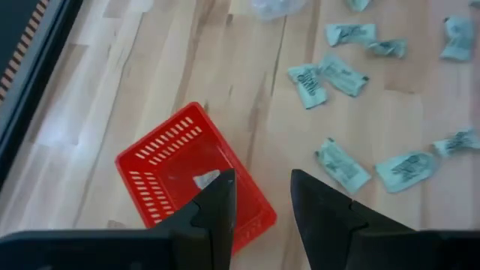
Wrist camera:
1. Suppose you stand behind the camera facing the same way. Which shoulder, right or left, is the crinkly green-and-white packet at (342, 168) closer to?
right
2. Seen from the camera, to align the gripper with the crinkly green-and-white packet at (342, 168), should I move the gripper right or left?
right
